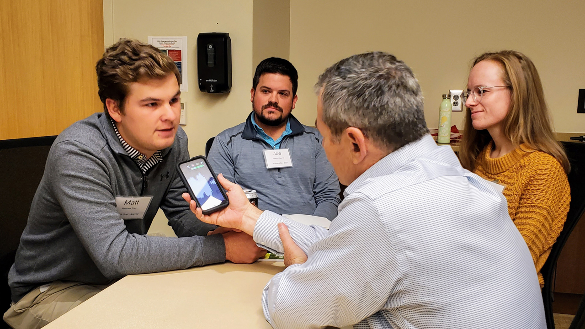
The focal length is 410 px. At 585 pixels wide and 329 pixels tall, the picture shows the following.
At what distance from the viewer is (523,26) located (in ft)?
10.0

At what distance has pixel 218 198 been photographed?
1.30 metres

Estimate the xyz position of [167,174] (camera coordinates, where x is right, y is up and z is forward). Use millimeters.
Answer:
(-505, -40, 1645)

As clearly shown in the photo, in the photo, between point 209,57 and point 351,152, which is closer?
point 351,152

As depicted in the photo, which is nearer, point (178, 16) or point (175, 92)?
point (175, 92)

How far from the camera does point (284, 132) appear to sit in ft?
8.69

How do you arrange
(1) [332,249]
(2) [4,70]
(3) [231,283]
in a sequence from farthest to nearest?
(2) [4,70], (3) [231,283], (1) [332,249]

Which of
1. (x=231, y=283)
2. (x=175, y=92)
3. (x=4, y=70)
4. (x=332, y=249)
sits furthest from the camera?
(x=4, y=70)

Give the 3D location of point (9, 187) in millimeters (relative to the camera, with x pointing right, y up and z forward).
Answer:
(-1042, -85, 1491)

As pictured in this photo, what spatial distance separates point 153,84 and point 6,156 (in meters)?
0.62

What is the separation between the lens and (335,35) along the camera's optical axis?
11.2 feet

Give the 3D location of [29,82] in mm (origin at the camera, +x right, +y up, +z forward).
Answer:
(-1855, 574, 2854)

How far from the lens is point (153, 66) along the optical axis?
139cm

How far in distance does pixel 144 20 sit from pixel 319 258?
8.80 ft

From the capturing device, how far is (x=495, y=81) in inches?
65.7

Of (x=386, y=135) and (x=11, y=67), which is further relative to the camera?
(x=11, y=67)

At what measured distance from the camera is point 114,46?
1459 millimetres

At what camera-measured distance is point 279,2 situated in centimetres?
322

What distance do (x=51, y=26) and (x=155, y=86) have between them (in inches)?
80.5

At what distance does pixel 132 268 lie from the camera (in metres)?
1.21

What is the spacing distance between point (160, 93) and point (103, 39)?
2062 millimetres

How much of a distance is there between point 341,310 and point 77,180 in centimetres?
89

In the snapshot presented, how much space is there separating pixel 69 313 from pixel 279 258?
0.63 m
